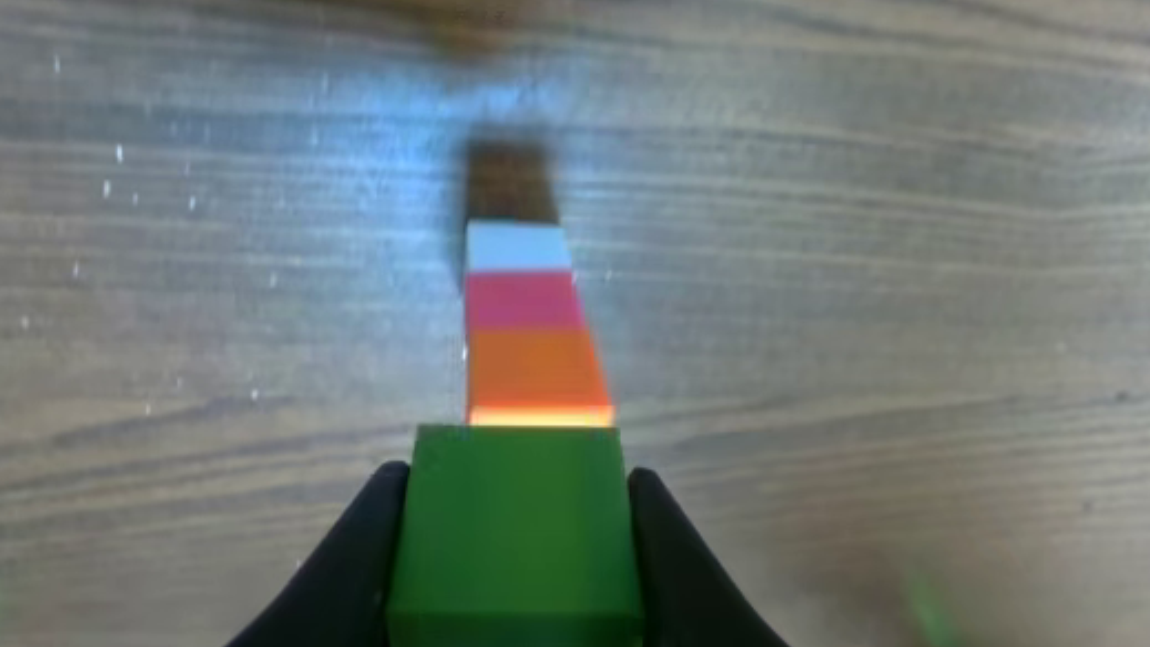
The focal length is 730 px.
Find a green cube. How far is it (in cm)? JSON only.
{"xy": [517, 592], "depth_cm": 7.8}
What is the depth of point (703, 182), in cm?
19.4
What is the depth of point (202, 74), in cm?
16.7
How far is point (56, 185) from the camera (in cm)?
17.8
